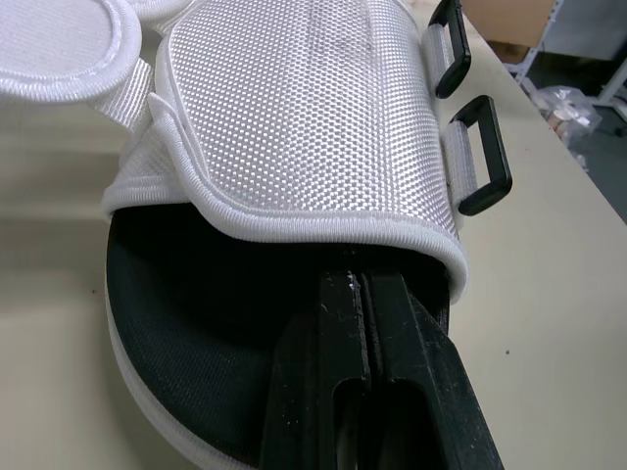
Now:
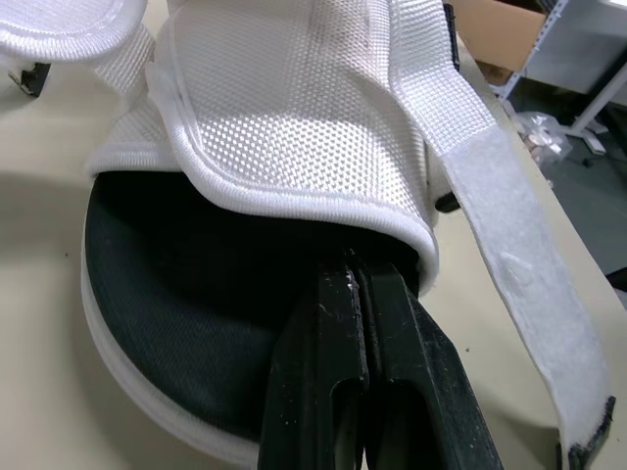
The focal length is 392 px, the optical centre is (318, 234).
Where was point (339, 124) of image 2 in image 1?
[347, 137]
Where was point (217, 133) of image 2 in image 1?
[223, 161]
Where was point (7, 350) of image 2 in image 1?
[45, 389]
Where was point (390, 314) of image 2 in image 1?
on the gripper
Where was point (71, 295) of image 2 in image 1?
[100, 329]
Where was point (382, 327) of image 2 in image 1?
on the gripper
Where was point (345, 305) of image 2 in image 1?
on the gripper
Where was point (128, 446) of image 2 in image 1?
out of view
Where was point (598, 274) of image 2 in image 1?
out of view
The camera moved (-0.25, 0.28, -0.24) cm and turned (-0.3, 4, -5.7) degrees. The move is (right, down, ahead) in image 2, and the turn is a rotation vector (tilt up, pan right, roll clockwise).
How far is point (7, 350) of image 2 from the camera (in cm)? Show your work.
Match in image 1: (45, 389)
Lens distortion: small
With the camera's turn undone = (45, 389) rotated by (0.3, -4, 5.7) degrees = (-12, 364)
Shift in x = -12 - 7 = -19 px
Pixels from centre = -12 - 318 = -330 px
Depth = (focal length · move right - pixels from centre · move ahead) / shift = (392 · (-0.25) - (-330) · (-0.24)) / (-19) = (-98 - 79.2) / (-19) = -177.2 / (-19) = 9.3 cm
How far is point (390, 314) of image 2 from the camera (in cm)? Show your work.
Match in image 1: it moves with the camera, so can't triangulate
Depth by eye ≈ 6.6 cm
